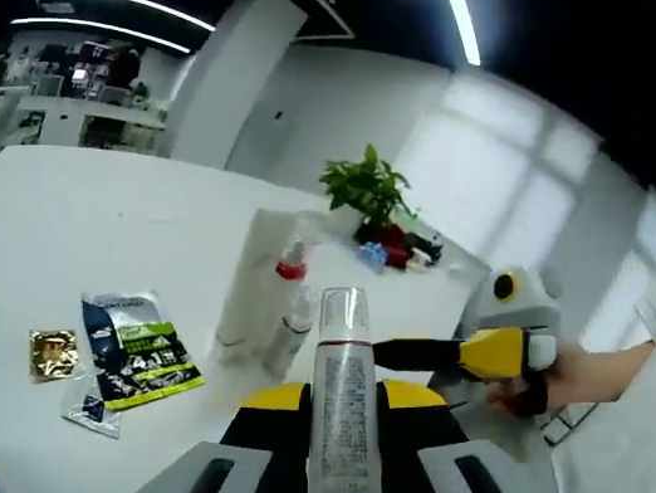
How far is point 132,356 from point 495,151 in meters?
2.565

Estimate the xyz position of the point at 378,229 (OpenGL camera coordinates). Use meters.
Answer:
(0.211, 0.072, -1.093)

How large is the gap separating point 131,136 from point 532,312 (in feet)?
12.534

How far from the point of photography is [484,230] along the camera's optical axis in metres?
1.960

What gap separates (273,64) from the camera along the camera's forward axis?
7.893 ft

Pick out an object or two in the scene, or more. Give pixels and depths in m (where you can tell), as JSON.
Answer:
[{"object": "round white desk", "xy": [58, 224]}, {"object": "red-collared pump bottle", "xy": [288, 274], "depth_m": 0.284}, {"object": "smaller clear packet", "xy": [92, 406]}, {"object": "gold foil packet", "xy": [53, 352]}, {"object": "small capped bottle", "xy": [294, 325], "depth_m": 0.269}, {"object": "white bottle", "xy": [342, 419], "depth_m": 0.088}]

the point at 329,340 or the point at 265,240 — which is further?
the point at 265,240

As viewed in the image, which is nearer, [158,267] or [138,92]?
[158,267]

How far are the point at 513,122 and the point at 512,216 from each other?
0.898m

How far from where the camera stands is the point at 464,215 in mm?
2054

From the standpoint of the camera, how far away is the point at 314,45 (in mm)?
2841

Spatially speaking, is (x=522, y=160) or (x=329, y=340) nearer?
(x=329, y=340)

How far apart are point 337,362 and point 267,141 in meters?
3.408

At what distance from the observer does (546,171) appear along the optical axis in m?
1.658

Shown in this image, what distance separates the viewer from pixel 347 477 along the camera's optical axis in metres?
0.069

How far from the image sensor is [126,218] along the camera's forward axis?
42.2cm

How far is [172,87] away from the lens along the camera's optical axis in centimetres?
424.3

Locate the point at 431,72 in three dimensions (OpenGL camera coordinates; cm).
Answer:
(103.0, 181.0, -215.0)
